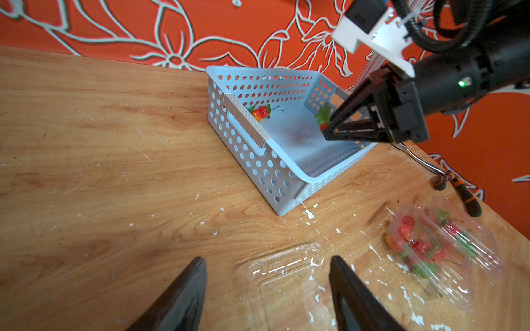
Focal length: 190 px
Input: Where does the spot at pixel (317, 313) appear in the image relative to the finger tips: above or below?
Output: below
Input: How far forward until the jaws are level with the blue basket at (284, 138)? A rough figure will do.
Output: around 0.27 m
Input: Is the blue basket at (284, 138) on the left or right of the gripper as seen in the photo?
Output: right
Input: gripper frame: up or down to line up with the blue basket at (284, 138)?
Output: down
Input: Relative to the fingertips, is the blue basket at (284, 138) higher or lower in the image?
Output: higher
